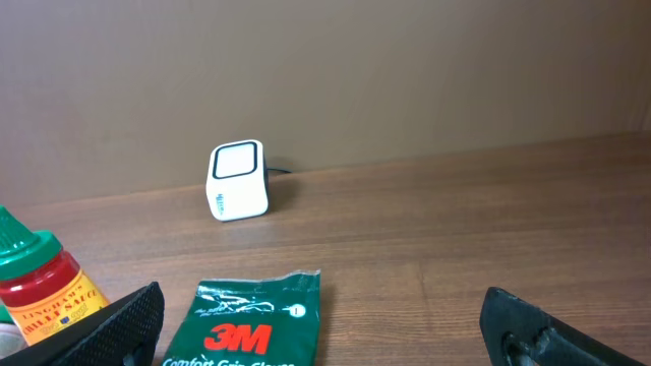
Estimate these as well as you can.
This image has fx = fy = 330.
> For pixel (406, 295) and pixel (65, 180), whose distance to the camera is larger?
Pixel (65, 180)
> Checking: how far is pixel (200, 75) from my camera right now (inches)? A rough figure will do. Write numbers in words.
Twenty-two inches
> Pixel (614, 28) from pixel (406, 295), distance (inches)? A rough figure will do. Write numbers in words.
Twenty-one inches
